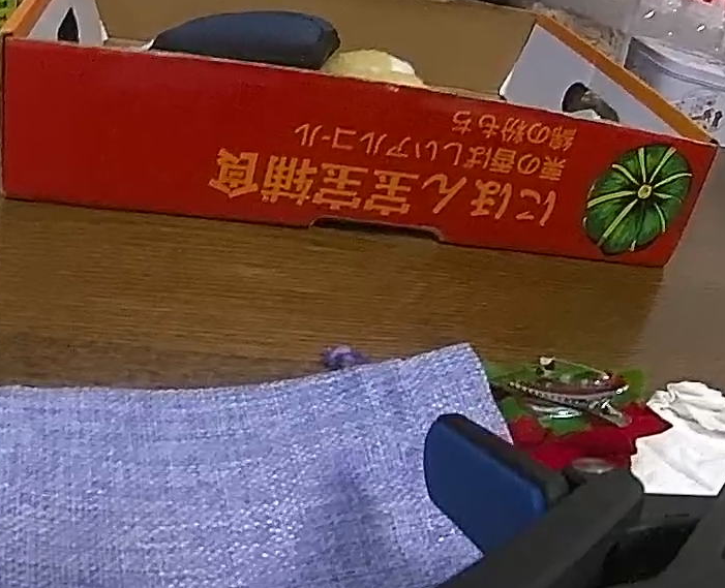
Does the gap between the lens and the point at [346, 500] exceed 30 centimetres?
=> no
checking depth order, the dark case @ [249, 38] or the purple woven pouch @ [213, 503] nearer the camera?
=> purple woven pouch
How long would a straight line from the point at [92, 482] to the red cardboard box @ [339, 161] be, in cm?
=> 17.4
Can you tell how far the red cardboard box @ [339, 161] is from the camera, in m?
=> 0.312
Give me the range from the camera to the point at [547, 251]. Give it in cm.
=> 36.2
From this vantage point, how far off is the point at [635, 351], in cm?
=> 31.1
